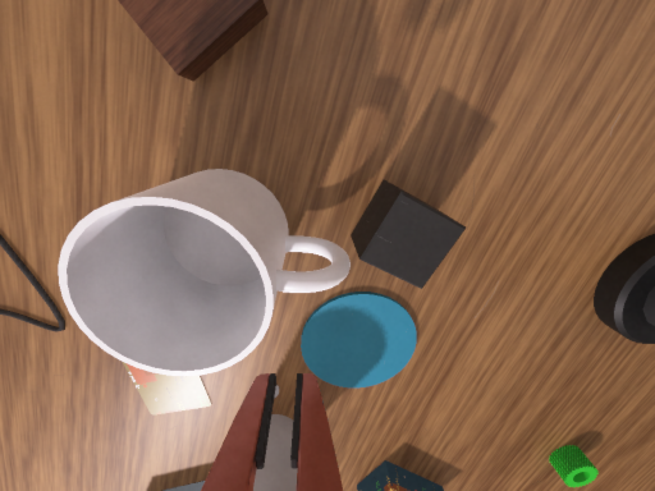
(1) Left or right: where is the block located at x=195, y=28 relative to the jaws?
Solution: left
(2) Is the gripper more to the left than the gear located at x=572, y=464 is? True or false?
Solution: True
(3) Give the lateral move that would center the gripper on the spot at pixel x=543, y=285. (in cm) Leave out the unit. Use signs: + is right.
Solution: 18.6
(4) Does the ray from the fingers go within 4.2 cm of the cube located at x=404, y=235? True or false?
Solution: False
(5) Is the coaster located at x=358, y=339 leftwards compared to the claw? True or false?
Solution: False
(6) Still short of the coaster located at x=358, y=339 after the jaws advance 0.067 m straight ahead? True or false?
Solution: True
